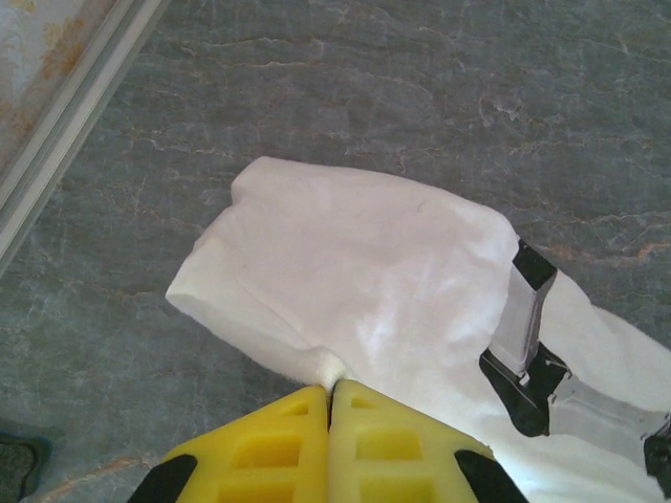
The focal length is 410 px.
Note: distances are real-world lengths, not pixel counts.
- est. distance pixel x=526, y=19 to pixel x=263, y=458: 43.0 centimeters.
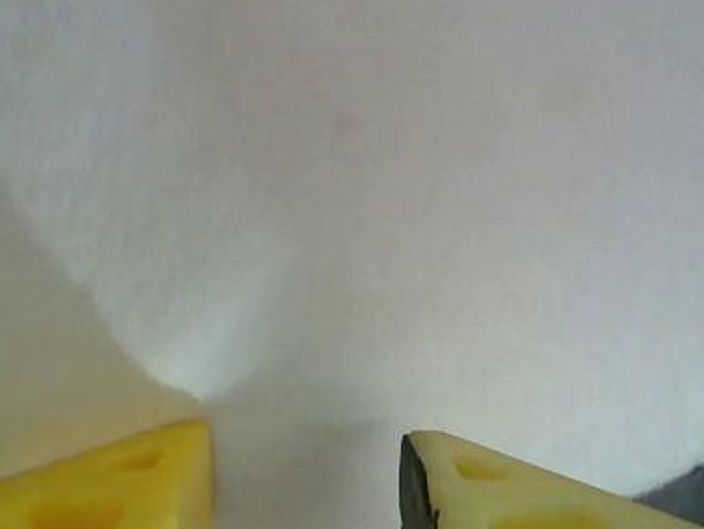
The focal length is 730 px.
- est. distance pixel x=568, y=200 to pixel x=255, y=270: 5.7 centimeters.
